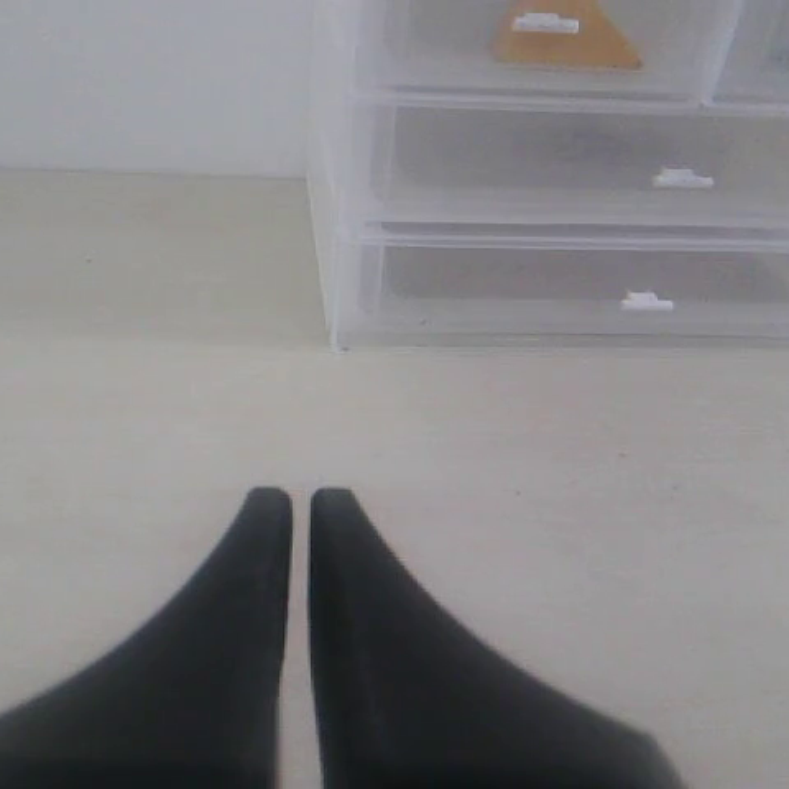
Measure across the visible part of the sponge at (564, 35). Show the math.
Physical size ≈ 5.8 cm
Edge pixels: (500, 35), (623, 35)
Size in pixels = 623 - 500 = 123 px
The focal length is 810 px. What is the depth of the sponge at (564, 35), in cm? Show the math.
Distance = focal length × physical size / size in pixels = 810 × 5.8 / 123 = 38.2 cm
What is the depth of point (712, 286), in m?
0.47
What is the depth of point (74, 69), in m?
0.58
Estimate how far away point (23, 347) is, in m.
0.46
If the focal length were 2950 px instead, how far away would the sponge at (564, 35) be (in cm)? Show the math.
Distance = focal length × physical size / size in pixels = 2950 × 5.8 / 123 = 139.1 cm
